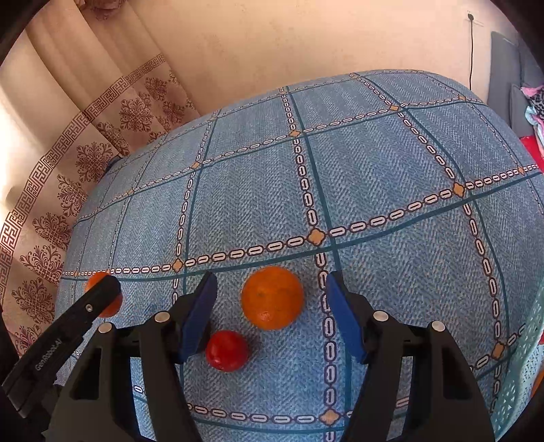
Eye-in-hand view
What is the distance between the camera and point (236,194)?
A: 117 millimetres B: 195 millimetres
B: 195 millimetres

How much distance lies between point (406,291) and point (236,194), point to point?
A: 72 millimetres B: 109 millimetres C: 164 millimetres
C: 164 millimetres

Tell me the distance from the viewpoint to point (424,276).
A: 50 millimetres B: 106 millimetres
B: 106 millimetres

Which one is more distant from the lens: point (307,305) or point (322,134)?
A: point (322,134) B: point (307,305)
A: point (322,134)

